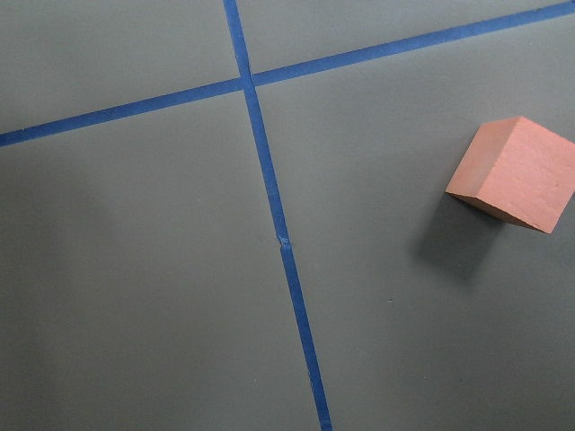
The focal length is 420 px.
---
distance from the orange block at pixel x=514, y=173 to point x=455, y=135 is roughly 7 centimetres
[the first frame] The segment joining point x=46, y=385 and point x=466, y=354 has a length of 37 centimetres.
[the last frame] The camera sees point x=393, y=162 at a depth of 34 centimetres.
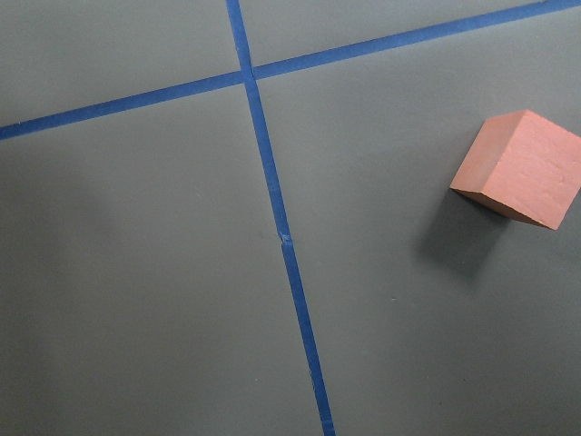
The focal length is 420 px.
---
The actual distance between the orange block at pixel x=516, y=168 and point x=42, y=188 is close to 36 centimetres.
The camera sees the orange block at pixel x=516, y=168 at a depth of 28 centimetres.
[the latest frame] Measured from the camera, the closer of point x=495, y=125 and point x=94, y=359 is point x=495, y=125.
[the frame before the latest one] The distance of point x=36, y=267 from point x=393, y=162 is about 32 centimetres.
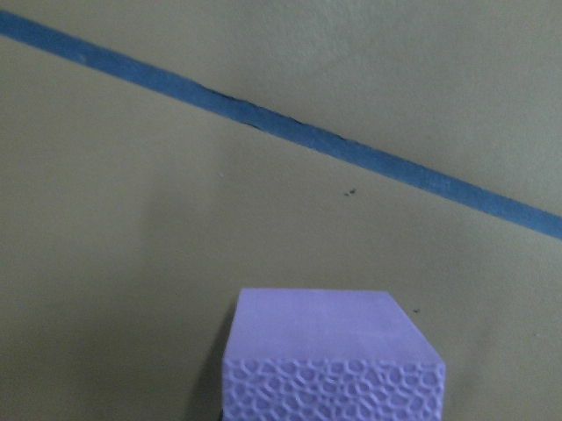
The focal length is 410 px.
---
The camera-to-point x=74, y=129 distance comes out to 17 centimetres.
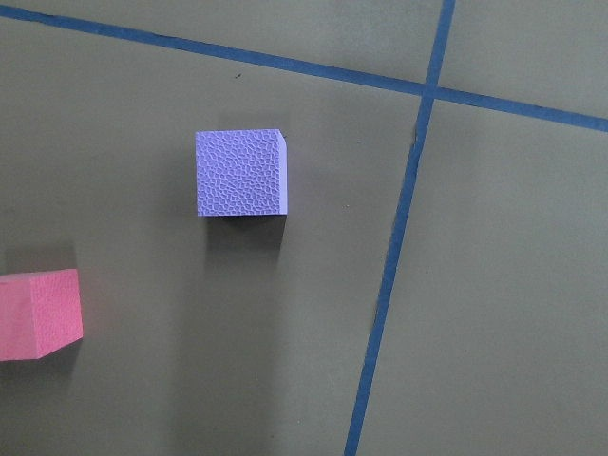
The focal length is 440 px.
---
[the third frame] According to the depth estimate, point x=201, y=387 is 19 centimetres from the camera.
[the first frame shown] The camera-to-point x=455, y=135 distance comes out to 34 centimetres.
